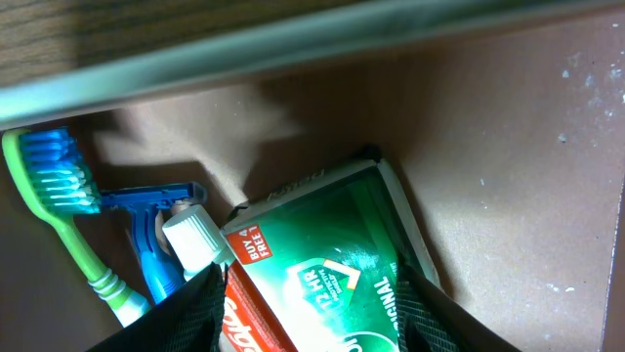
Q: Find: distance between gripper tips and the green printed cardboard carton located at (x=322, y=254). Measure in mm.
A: 12 millimetres
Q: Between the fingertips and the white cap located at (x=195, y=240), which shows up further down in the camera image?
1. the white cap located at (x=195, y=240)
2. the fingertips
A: 2. the fingertips
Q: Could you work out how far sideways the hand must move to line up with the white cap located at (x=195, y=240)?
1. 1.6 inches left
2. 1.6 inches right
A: 1. 1.6 inches left
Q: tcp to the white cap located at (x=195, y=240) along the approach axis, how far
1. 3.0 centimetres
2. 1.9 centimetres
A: 2. 1.9 centimetres
